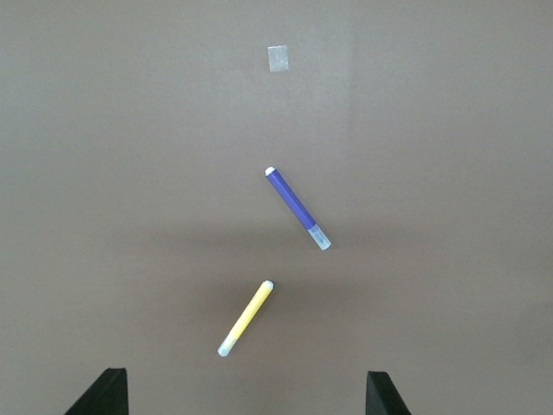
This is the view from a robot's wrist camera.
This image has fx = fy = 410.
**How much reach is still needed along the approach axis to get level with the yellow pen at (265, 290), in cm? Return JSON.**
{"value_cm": 39.5}

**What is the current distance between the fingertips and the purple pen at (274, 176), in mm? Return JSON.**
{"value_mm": 391}

